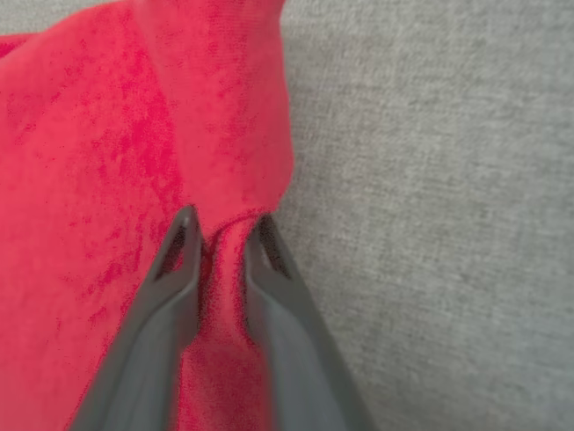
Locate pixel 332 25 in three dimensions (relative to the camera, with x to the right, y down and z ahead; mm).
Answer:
(12, -51, 117)

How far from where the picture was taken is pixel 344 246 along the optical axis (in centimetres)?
11.1

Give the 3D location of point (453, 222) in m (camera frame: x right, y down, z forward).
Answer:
(0.036, 0.001, 0.104)

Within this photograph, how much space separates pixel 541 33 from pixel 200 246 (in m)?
0.087

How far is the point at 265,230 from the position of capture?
0.311 feet

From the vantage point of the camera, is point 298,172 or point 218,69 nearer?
point 218,69

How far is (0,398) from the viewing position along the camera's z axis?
11.5 centimetres

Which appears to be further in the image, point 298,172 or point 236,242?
point 298,172

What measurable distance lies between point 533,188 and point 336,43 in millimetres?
57

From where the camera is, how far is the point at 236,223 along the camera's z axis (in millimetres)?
95

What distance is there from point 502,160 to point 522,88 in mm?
16

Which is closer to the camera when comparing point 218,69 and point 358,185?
point 218,69

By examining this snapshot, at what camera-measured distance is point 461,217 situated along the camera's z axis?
10.3 centimetres

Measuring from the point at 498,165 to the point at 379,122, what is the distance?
2.7 centimetres

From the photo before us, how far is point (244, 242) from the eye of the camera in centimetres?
9.1

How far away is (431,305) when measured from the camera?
4.09 inches

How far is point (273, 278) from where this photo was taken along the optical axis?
0.268 feet

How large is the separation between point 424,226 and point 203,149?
0.053m

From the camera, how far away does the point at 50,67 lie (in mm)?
108

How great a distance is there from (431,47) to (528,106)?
2.5 centimetres

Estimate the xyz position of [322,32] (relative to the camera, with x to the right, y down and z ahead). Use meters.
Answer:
(0.010, -0.050, 0.118)
